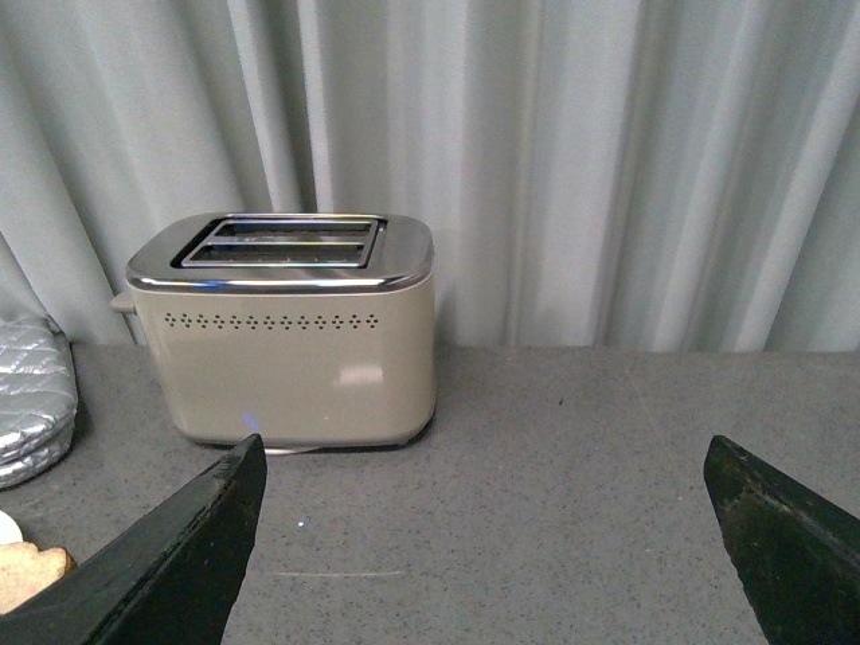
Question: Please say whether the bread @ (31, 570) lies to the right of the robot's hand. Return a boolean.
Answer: False

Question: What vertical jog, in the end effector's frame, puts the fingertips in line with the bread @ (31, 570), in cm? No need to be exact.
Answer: The up/down move of the end effector in its own frame that lines it up with the bread @ (31, 570) is 25 cm down.

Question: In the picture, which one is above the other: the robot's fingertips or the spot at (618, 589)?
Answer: The robot's fingertips appear above the spot at (618, 589) in the picture.

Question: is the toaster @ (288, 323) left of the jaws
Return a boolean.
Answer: True

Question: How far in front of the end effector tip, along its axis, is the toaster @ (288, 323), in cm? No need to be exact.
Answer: Projected onto the approach axis, the distance from the fingertips to the toaster @ (288, 323) comes to 29 cm.

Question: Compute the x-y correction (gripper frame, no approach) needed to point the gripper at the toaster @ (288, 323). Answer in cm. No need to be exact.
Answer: The alignment correction needed for the toaster @ (288, 323) in gripper coordinates is 12 cm left and 14 cm down.

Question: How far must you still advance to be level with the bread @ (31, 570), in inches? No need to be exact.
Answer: The bread @ (31, 570) lies ahead of the gripper tips, along the gripper axis, by 6 in.

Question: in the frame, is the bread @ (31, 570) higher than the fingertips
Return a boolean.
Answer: False.

